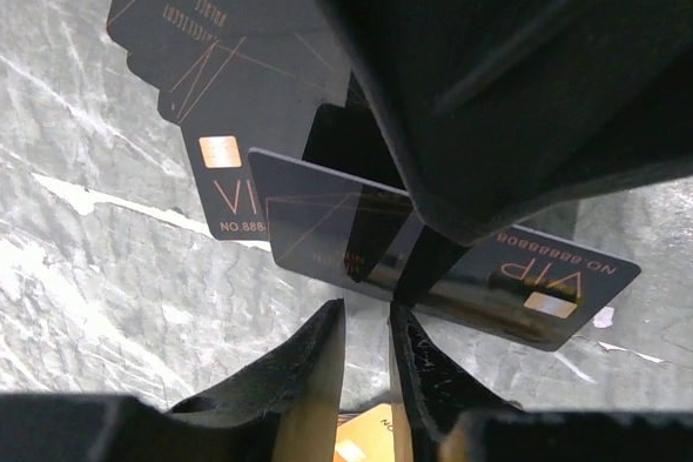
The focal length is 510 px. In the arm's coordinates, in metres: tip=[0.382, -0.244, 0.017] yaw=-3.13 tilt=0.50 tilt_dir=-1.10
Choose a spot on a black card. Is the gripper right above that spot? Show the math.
Black card: at (529, 286)
Where the gripper would land: (371, 304)
Gap right in the image: about 0.044 m
Gap up in the image: about 0.020 m
Image right, in the arm's axes = (cos(yaw), sin(yaw)) = (cos(-3.13), sin(-3.13)) = (-1.000, -0.012)
Image up, in the arm's axes = (-sin(yaw), cos(yaw)) = (0.012, -1.000)
Move = gap right * image right + gap up * image up = 0.044 * (-1.000, -0.012) + 0.020 * (0.012, -1.000) = (-0.044, -0.021) m
Goal = tip + move = (0.382, -0.244) + (-0.044, -0.021) = (0.338, -0.265) m
Distance to move = sqrt((-0.044)^2 + (-0.021)^2) = 0.049 m
Lined up (within 0.02 m)? 0.049 >= 0.02, so no
